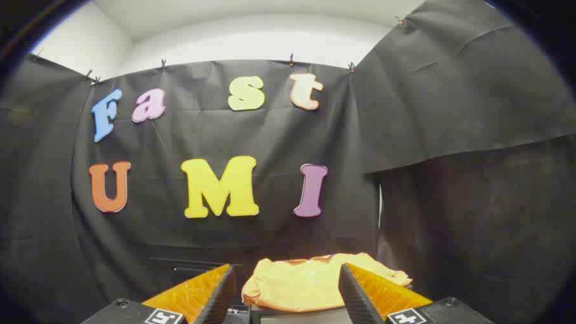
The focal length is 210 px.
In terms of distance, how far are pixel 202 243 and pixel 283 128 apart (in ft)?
2.54

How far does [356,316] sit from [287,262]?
0.50m

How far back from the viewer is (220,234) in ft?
2.93

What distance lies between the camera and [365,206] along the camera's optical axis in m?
0.93

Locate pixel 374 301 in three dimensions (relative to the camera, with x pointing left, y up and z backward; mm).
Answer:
(-48, -84, -78)

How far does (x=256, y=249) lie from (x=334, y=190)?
0.52 metres

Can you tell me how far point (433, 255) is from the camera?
0.55m

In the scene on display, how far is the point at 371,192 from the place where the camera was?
942mm

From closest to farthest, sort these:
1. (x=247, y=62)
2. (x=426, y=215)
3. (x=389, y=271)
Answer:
(x=389, y=271) < (x=426, y=215) < (x=247, y=62)

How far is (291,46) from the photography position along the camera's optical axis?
4.016ft

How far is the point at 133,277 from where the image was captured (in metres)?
0.74

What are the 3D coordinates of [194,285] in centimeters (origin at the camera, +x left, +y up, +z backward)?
(6.0, -8.6, -9.6)

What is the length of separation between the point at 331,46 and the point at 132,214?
1.79 metres

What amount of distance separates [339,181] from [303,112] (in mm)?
466

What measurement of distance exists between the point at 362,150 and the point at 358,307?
101.9 centimetres

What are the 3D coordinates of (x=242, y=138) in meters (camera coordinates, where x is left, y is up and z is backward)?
(0.223, 0.134, -0.999)

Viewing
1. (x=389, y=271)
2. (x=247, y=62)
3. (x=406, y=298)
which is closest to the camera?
(x=406, y=298)

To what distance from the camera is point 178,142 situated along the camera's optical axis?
93.3cm

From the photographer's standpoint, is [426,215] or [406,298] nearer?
[406,298]

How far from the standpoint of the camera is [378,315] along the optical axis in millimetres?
63

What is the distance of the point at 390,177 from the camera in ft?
2.82

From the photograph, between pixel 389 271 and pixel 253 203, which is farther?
pixel 253 203

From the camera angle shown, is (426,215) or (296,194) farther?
(296,194)
